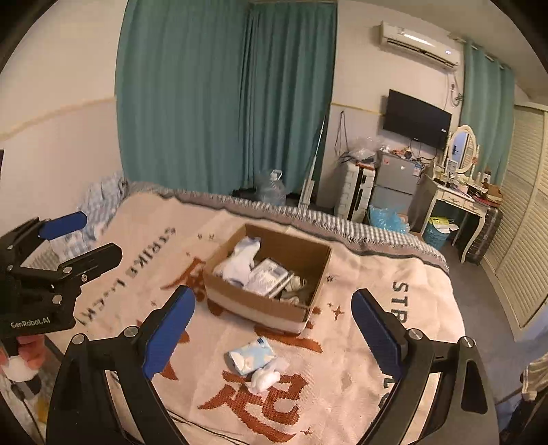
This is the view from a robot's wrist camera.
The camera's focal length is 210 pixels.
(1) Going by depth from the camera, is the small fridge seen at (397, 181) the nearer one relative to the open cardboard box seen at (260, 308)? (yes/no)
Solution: no
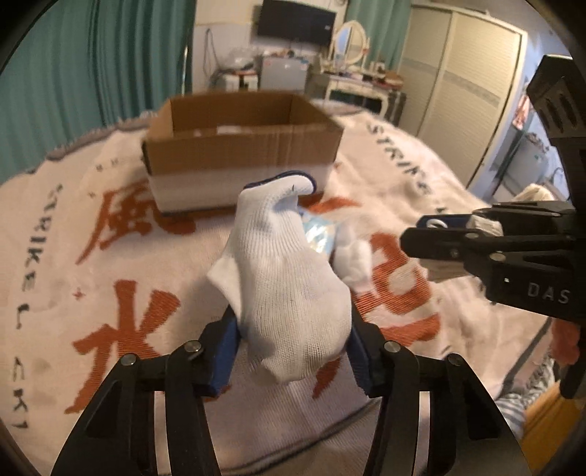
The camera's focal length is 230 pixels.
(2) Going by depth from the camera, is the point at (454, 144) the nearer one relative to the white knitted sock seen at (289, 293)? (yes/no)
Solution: no
